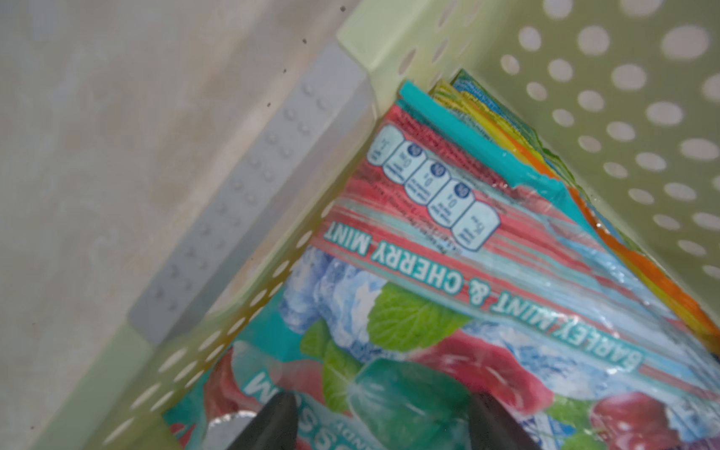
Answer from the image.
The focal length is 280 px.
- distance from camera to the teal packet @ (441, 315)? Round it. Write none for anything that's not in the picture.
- Looks like 7 cm.
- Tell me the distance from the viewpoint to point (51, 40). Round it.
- I'd say 16 cm.
